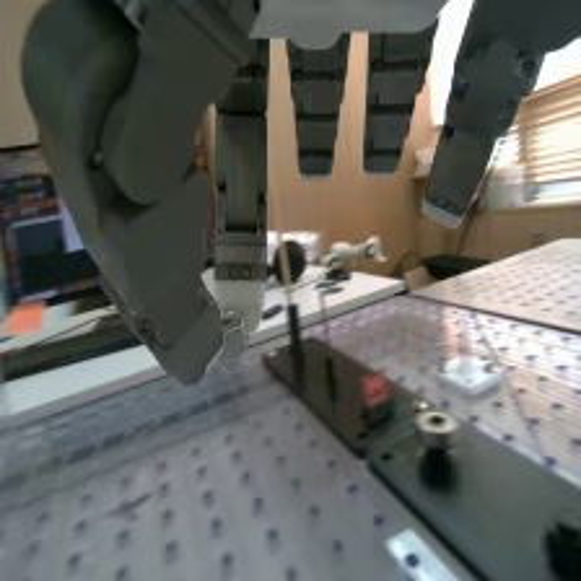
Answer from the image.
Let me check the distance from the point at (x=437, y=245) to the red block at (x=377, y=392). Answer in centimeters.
316.0 centimetres.

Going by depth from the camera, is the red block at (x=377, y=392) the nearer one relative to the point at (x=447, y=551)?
No.

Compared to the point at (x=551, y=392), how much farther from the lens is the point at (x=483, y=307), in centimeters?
16.5 centimetres.

